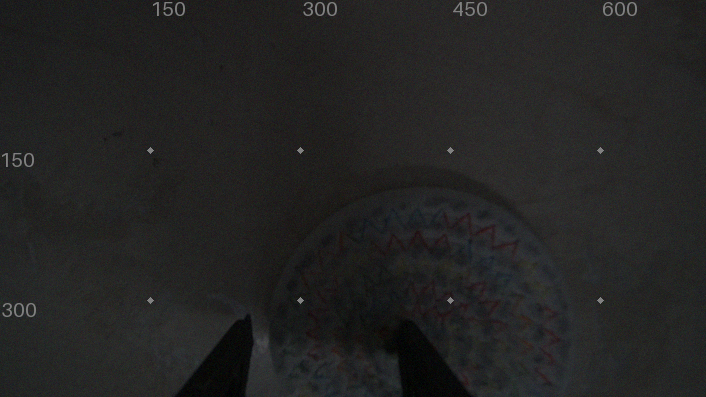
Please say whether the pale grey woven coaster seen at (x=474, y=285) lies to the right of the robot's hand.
Yep.

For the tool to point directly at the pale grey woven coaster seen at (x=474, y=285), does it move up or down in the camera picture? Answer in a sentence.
It has to go up to point at the pale grey woven coaster seen at (x=474, y=285).

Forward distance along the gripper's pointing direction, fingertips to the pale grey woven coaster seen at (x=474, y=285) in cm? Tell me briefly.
Still 0.9 centimeters.

